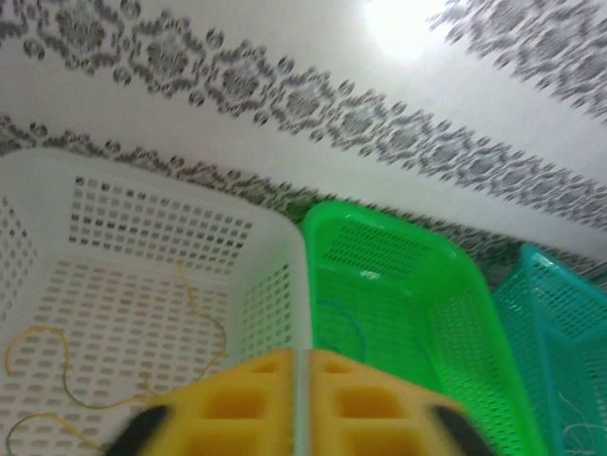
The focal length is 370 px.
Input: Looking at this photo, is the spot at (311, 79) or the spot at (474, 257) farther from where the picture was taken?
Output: spot at (474, 257)
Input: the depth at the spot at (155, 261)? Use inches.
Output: 15.3
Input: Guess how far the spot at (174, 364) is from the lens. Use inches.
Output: 13.7
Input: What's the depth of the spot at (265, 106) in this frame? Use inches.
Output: 13.2
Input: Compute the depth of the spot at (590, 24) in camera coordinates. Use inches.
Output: 12.3
